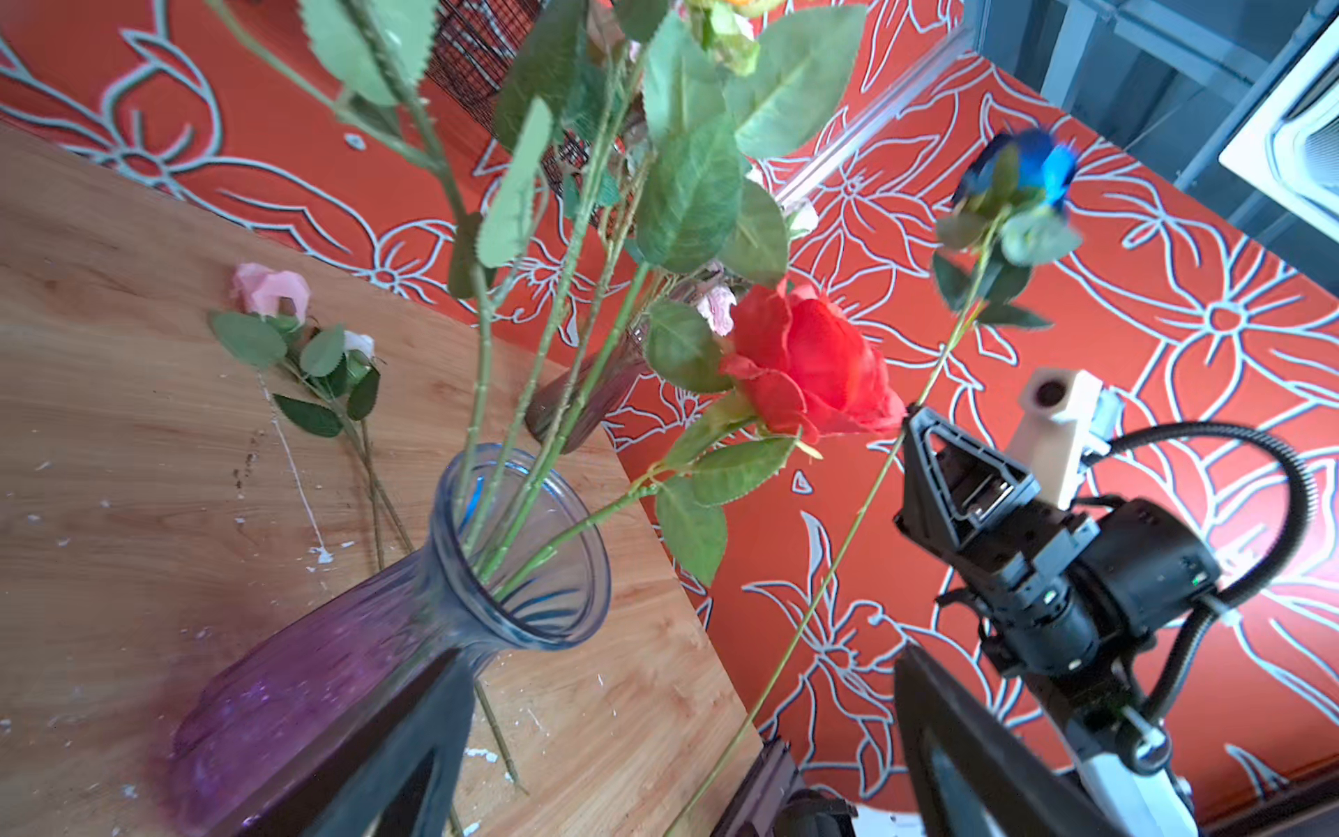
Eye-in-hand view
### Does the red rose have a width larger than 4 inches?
No

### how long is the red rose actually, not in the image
2.7 inches

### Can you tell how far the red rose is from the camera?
7.1 inches

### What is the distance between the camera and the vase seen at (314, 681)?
8.6 inches

